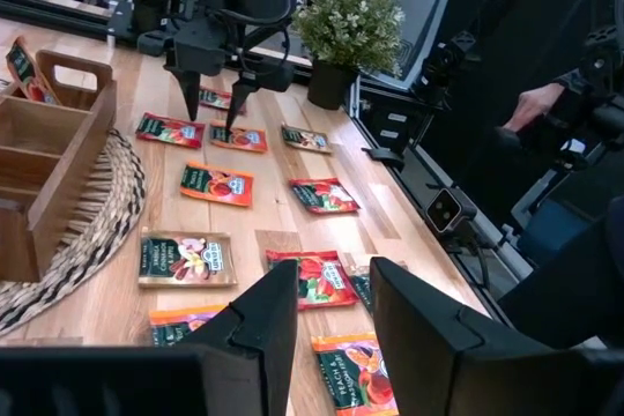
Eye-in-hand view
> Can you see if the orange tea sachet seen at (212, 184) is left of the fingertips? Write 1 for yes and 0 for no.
1
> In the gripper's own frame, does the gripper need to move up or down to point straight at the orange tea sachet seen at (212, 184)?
Go down.
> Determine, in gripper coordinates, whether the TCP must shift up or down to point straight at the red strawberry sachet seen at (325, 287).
You'd move down.
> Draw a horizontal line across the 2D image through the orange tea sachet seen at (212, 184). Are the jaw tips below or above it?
The jaw tips appear below the orange tea sachet seen at (212, 184) in the 2D image.
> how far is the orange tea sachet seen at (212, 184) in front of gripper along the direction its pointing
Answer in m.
I'd say 0.292 m.
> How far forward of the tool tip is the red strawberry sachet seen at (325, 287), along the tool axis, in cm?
Approx. 19.6 cm.
